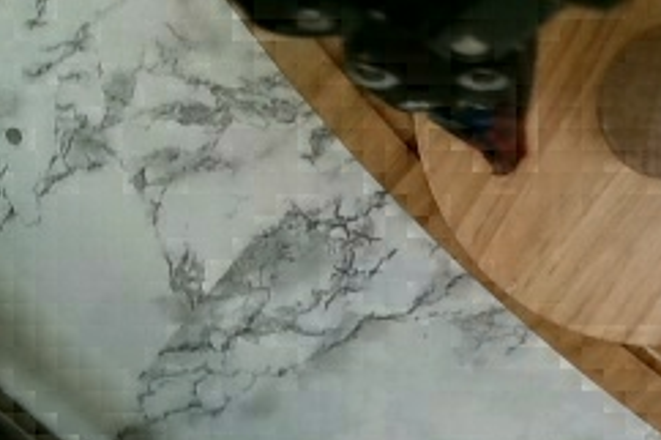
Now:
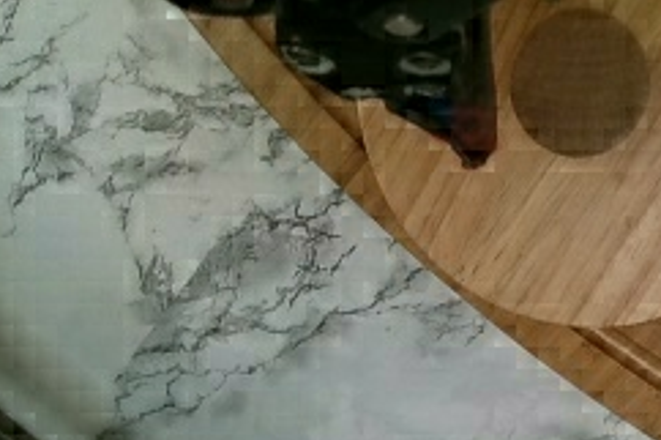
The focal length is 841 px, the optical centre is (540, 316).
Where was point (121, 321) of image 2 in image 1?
[147, 318]
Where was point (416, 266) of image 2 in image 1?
[458, 272]
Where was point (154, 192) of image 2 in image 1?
[188, 187]
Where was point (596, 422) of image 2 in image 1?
[637, 438]
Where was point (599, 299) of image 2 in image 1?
[656, 317]
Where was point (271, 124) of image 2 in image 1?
[315, 121]
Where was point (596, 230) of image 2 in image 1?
[657, 247]
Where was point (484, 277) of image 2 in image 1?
[536, 291]
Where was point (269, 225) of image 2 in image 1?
[307, 225]
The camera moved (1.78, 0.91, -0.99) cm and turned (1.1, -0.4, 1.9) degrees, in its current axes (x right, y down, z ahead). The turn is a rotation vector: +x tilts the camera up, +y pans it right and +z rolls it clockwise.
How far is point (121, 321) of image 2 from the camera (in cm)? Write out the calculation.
In image 1: (147, 318)
Lens distortion: small
Corrected for the turn = (147, 318) rotated by (-1.1, 0.4, -1.9) degrees = (155, 347)
Disparity in x = 155 - 121 = 34 px
Pixels from centre = 155 - 540 = -385 px
Depth = (focal length * move right - pixels from centre * move ahead) / disparity = (841 * 1.78 - (-385) * (-0.99)) / 34 = (1496.98 - 381.15) / 34 = 1115.83 / 34 = 32.8 cm
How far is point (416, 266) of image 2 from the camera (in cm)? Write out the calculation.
In image 1: (458, 272)
Lens distortion: small
Corrected for the turn = (458, 272) rotated by (-1.1, 0.4, -1.9) degrees = (463, 291)
Disparity in x = 463 - 416 = 47 px
Pixels from centre = 463 - 540 = -77 px
Depth = (focal length * move right - pixels from centre * move ahead) / disparity = (841 * 1.78 - (-77) * (-0.99)) / 47 = (1496.98 - 76.23) / 47 = 1420.75 / 47 = 30.2 cm
